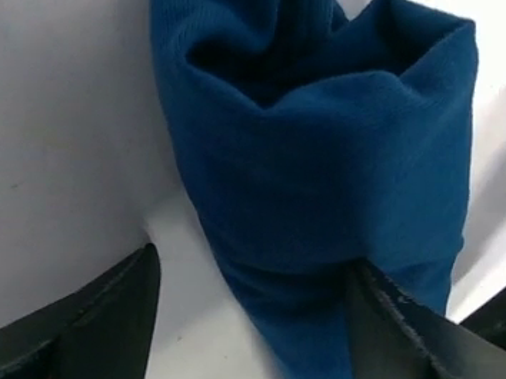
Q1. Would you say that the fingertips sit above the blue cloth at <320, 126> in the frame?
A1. no

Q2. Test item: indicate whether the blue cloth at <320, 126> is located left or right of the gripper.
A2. right

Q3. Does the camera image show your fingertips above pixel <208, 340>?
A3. yes

